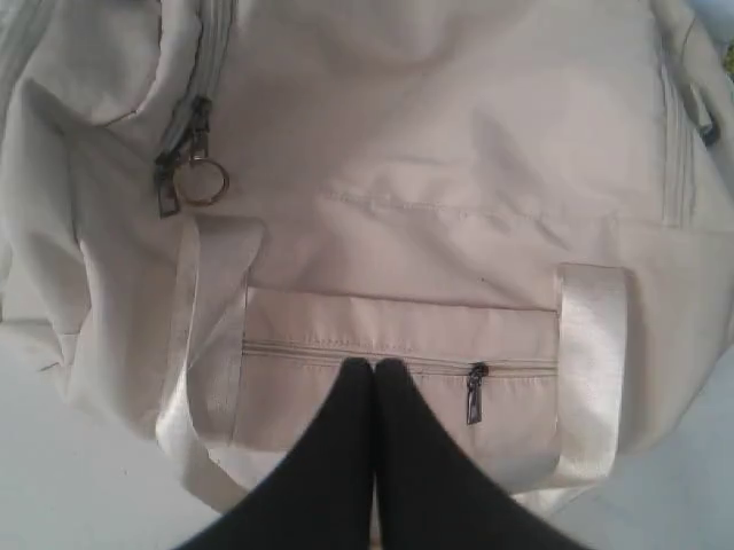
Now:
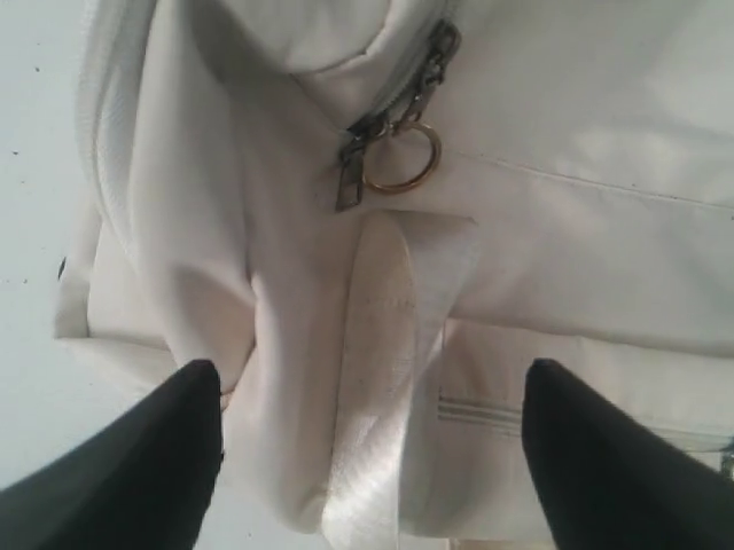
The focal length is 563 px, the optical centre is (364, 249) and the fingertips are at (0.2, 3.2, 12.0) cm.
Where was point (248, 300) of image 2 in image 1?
[78, 257]
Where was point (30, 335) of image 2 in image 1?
out of view
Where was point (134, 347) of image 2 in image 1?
[34, 327]
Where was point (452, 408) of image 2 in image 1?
[254, 347]
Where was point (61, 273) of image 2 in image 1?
out of view
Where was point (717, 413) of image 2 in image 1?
[455, 345]
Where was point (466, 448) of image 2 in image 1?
[264, 371]
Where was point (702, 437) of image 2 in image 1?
[450, 363]
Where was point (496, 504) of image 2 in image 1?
[290, 412]
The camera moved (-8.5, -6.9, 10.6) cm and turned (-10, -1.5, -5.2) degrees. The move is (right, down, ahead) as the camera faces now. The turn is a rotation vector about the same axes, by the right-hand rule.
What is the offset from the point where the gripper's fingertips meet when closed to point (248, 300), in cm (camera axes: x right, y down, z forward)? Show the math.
In image 1: (78, 257)
Lens distortion: small
Corrected for the turn = (78, 257) rotated by (10, 1.5, 5.2) degrees = (97, 133)
Parallax in y = 133 - 300 = -167 px
Pixels from centre = 133 - 249 = -116 px
Depth = (focal length × move down - pixels from centre × move ahead) / parallax = (563 × (-6.9) - (-116) × 10.6) / (-167) = (-3884.7 - (-1229.6)) / (-167) = -2655.1 / (-167) = 15.9 cm
Right of the camera = (x - centre x) × depth / focal length = (248 - 364) × 15.9 / 563 = -3.3 cm
Down from the camera = (y - centre y) × depth / focal length = (300 - 249) × 15.9 / 563 = 1.4 cm
From the fingertips = (right, down, depth) - fingertips = (-3.3, 1.4, 15.9) - (0.2, 3.2, 12.0) = (-3.5, -1.8, 3.9) cm
Between the fingers? no
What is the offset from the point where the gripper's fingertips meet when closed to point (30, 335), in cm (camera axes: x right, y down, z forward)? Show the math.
In image 1: out of view, so can't triangulate
Depth ≈ 24.3 cm
Right of the camera ≈ -14.2 cm
Down from the camera ≈ 3.7 cm
From the fingertips = (right, down, depth) - fingertips = (-14.2, 3.7, 24.3) - (0.2, 3.2, 12.0) = (-14.4, 0.5, 12.3) cm
Between the fingers? no
